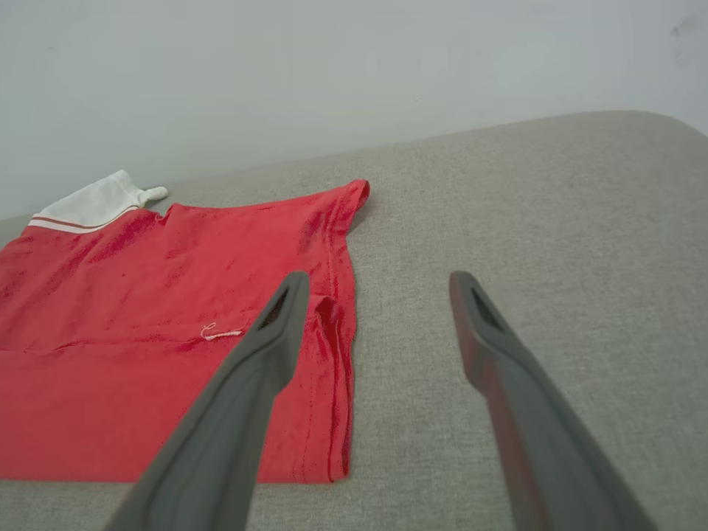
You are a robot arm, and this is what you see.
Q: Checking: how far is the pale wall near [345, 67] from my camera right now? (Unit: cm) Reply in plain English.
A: Measured from the camera, the pale wall near [345, 67] is 49.9cm away.
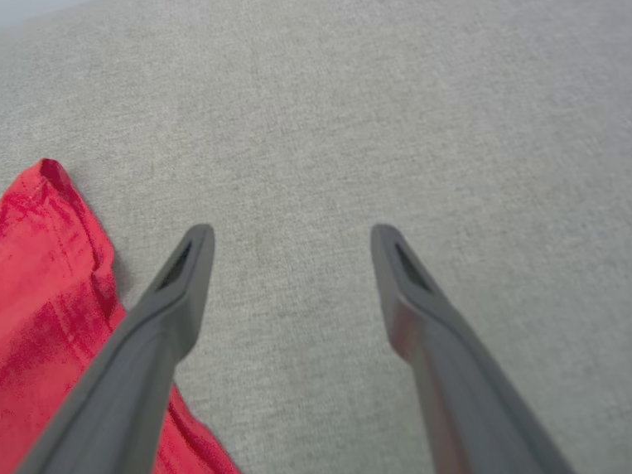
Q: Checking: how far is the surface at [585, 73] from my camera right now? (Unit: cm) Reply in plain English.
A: Measured from the camera, the surface at [585, 73] is 22.4cm away.
